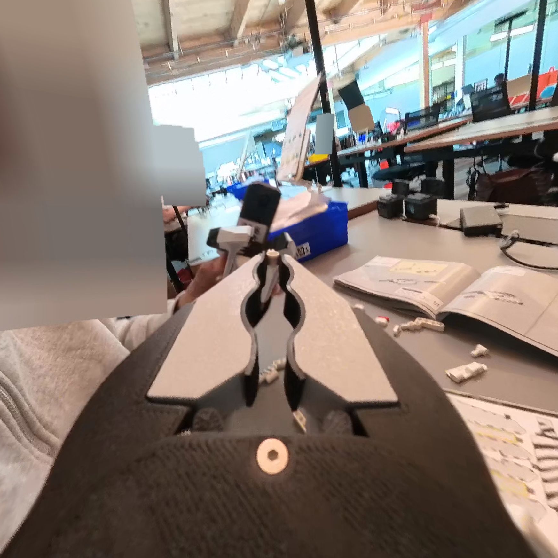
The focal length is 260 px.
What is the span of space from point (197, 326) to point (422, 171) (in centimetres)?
317.9

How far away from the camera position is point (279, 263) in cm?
12.9

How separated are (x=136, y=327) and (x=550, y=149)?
2.024 metres

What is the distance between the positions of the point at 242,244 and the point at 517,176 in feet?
6.626

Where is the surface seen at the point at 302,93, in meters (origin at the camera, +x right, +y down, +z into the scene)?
(0.120, -0.946, 1.314)

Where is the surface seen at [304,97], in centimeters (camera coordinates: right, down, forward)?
(12.4, -89.6, 127.1)

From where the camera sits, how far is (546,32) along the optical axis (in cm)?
413.2

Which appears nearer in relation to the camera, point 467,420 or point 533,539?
point 533,539

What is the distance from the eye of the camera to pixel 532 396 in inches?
9.12

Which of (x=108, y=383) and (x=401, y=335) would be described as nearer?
(x=108, y=383)

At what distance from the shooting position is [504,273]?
343 mm

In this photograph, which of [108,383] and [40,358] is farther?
[40,358]

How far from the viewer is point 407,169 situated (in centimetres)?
263.0

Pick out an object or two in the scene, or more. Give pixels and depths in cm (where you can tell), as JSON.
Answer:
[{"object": "open booklet", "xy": [449, 290], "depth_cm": 36.4}, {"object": "desk", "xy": [399, 237], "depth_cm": 61.3}, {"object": "white pin", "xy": [273, 258]}]

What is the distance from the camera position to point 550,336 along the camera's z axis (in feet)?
0.853

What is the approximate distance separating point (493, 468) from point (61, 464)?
26.8cm

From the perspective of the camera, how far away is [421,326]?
337mm

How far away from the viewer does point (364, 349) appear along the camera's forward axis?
0.256 ft
